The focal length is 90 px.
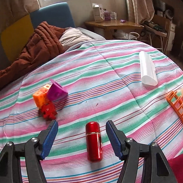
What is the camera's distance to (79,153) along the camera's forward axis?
137mm

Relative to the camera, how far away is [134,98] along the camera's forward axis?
200 mm

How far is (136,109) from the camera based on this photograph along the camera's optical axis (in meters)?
0.18

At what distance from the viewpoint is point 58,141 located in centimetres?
15.5

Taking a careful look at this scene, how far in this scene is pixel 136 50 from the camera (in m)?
0.35

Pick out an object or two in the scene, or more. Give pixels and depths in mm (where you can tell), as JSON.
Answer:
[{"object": "red capsule", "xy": [94, 142], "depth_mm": 131}, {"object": "bed", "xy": [112, 76], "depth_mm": 252}, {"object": "rack", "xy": [182, 110]}, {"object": "tube", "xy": [147, 69], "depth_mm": 225}]

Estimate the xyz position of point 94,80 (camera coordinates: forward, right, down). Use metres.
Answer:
(0.254, 0.008, -0.032)

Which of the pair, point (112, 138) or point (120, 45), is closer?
point (112, 138)

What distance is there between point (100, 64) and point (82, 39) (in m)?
0.25

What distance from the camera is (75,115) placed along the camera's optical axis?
0.19 metres

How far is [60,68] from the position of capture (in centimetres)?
30.4

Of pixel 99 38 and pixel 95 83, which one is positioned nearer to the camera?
pixel 95 83

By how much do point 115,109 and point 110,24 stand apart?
2.623 feet

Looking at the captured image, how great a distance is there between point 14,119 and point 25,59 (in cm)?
27.9

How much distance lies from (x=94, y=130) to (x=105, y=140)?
32 millimetres

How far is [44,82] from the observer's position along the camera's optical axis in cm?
27.2

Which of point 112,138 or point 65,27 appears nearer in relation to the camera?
point 112,138

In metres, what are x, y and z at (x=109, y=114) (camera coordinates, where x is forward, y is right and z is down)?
(0.183, 0.037, 0.047)
